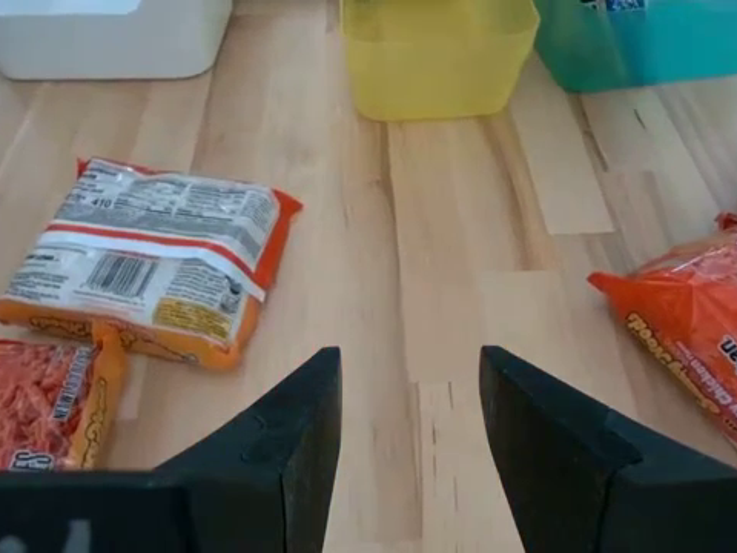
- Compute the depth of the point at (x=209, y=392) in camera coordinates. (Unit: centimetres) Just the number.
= 25.4
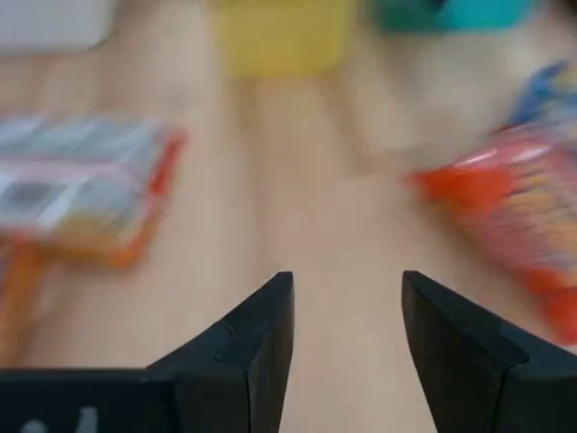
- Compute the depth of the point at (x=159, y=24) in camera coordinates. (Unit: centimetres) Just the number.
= 42.2
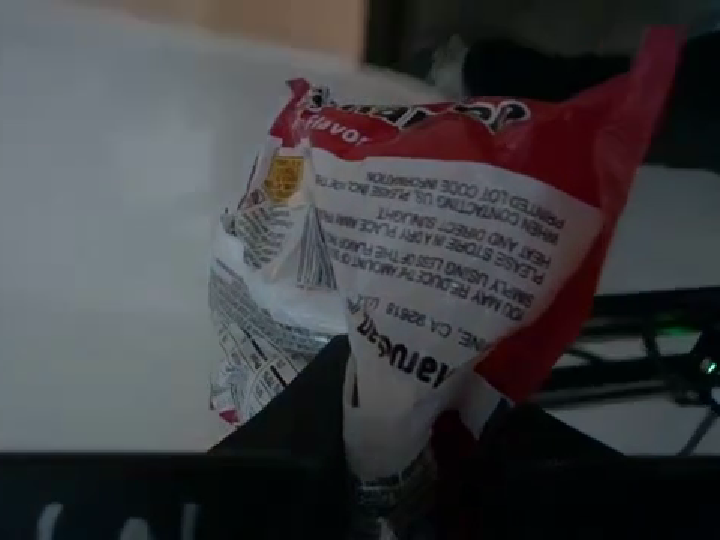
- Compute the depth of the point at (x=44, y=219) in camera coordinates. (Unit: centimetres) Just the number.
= 19.5
